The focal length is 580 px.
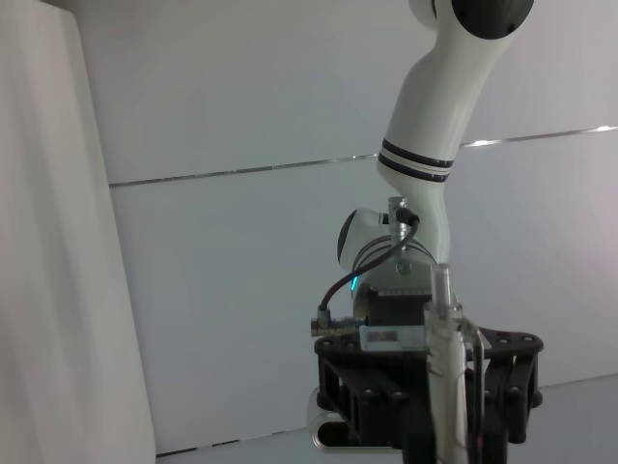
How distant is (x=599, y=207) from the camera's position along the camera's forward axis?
34.68 inches

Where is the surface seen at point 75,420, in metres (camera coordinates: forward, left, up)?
(0.470, 0.191, -0.148)

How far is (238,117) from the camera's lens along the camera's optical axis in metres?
0.759

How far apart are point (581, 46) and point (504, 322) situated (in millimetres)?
413

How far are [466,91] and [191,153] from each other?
1.475 ft

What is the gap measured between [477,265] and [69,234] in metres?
0.577

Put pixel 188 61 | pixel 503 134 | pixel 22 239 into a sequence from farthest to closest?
1. pixel 503 134
2. pixel 188 61
3. pixel 22 239

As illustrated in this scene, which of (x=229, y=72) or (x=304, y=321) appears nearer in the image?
(x=229, y=72)

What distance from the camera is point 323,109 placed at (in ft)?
2.529

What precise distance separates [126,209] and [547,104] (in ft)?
1.980

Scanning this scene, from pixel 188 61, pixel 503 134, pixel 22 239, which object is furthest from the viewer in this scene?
pixel 503 134

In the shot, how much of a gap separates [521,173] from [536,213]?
2.56 inches

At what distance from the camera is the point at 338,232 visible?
2.699 feet

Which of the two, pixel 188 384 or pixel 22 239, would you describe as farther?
pixel 188 384

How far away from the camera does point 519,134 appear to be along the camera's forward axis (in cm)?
84.2

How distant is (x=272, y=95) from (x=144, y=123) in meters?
0.166

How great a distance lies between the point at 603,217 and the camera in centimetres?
88.6

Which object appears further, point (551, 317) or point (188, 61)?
point (551, 317)

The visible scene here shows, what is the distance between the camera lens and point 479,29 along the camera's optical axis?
0.379 metres

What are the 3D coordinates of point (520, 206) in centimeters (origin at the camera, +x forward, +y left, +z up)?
(86.0, -30.0, 4.0)

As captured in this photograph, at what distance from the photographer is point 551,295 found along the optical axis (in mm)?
902

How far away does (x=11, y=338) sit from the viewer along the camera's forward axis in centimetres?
35.7

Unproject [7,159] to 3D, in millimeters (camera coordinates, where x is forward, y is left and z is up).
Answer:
(392, 204, 49)
